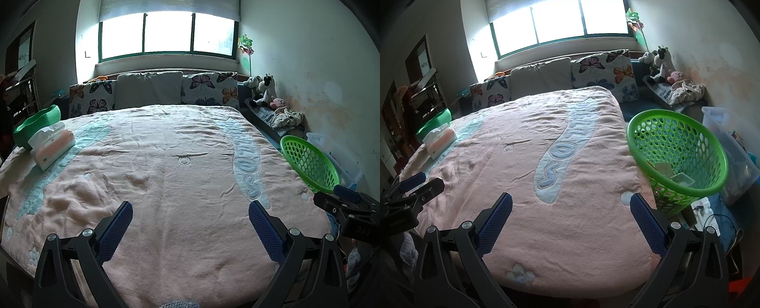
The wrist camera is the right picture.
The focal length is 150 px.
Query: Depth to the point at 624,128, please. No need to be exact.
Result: 33 cm
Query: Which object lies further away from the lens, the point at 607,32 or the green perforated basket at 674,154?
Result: the point at 607,32
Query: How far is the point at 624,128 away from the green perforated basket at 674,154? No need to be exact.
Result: 22 cm
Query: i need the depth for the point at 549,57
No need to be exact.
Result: 167 cm
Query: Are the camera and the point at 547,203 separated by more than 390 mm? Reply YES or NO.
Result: NO
